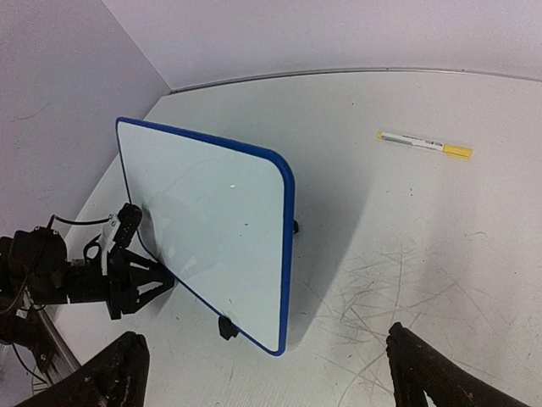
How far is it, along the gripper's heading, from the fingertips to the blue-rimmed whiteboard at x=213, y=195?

about 15.0 centimetres

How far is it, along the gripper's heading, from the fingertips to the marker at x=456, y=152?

about 26.1 centimetres

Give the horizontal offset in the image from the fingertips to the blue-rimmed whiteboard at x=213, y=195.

left 4.3 centimetres

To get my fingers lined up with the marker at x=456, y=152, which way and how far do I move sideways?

right 25.3 centimetres

